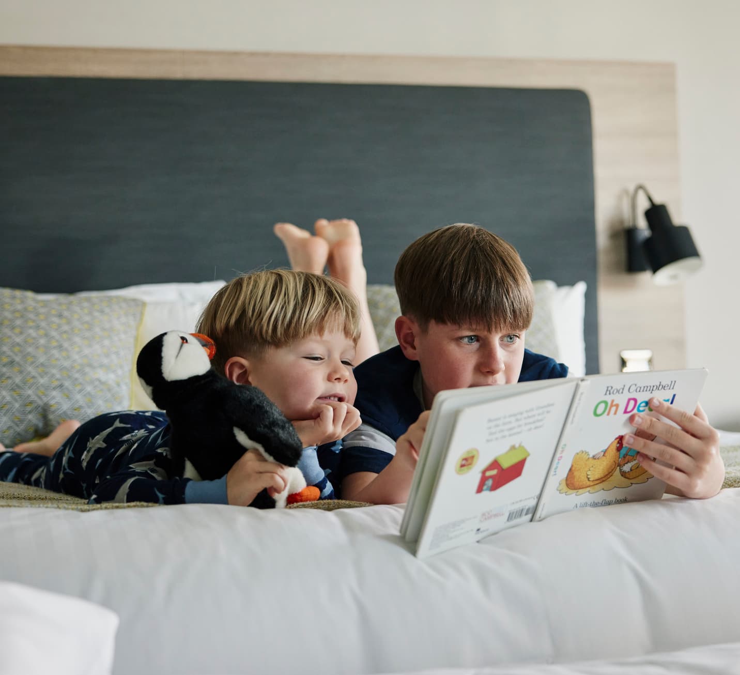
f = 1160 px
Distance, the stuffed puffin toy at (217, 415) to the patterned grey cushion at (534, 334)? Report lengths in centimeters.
~93.2 cm

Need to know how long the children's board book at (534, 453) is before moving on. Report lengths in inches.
~11.7 in

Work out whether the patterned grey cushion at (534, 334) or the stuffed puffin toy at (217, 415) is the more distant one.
the patterned grey cushion

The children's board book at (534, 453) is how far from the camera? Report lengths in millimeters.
~1089 mm

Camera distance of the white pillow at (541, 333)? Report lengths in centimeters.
~197.8 cm

